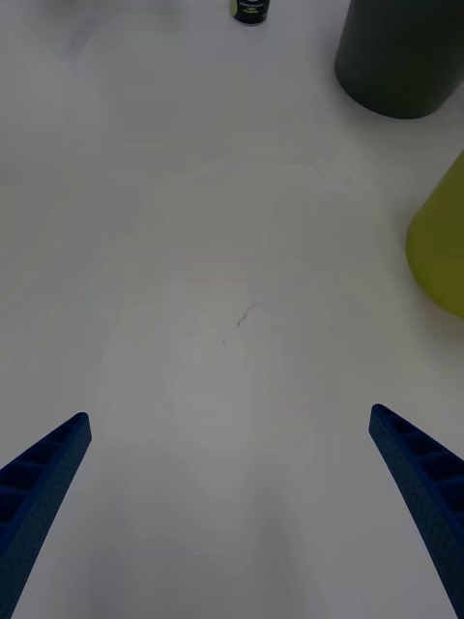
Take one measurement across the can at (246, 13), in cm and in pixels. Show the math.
Real size ≈ 4.8 cm
Edge pixels: (232, 13), (267, 13)
Size in the image = 267 - 232 = 35 px
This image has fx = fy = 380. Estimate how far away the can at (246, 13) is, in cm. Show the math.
Distance from the camera = focal length · real size / size in the image = 380 · 4.8 / 35 = 52.1 cm
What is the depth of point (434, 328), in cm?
38.2
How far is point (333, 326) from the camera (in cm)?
36.5
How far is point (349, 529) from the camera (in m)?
0.299
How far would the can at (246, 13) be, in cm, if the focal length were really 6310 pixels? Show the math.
Distance from the camera = focal length · real size / size in the image = 6310 · 4.8 / 35 = 865.4 cm
